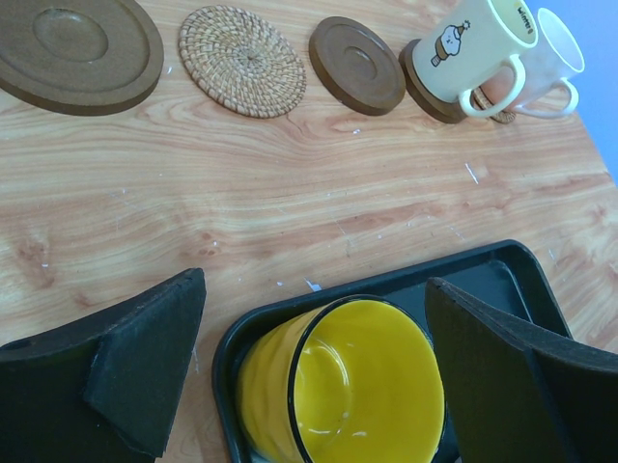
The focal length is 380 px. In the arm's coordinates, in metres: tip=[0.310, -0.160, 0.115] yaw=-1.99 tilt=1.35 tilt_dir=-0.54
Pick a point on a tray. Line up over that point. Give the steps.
Tray: pixel (500, 274)
Where the gripper would land: (246, 321)
Offset right in the image ≈ 0.269 m
Offset up in the image ≈ 0.086 m
Image right, in the arm's axes = (cos(yaw), sin(yaw)) = (cos(-1.99), sin(-1.99)) = (-0.407, -0.913)
Image up, in the arm's axes = (-sin(yaw), cos(yaw)) = (0.913, -0.407)
Move = offset right · image right + offset up · image up = 0.269 · (-0.407, -0.913) + 0.086 · (0.913, -0.407) = (-0.031, -0.281) m
Goal = tip + move = (0.310, -0.160) + (-0.031, -0.281) = (0.279, -0.441) m
Length of the move = √((-0.031)² + (-0.281)²) = 0.283 m
Lined up to begin with (within 0.02 m)? 0.283 ≥ 0.02, so no
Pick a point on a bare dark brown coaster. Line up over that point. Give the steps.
Bare dark brown coaster: pixel (354, 65)
Where the gripper would land: (246, 321)
Offset right in the image ≈ 0.085 m
Offset up in the image ≈ 0.262 m
Image right, in the arm's axes = (cos(yaw), sin(yaw)) = (cos(-1.99), sin(-1.99)) = (-0.407, -0.913)
Image up, in the arm's axes = (-sin(yaw), cos(yaw)) = (0.913, -0.407)
Move = offset right · image right + offset up · image up = 0.085 · (-0.407, -0.913) + 0.262 · (0.913, -0.407) = (0.205, -0.184) m
Goal = tip + move = (0.310, -0.160) + (0.205, -0.184) = (0.515, -0.344) m
Length of the move = √(0.205² + (-0.184)²) = 0.275 m
Lined up to begin with (within 0.02 m)? 0.275 ≥ 0.02, so no
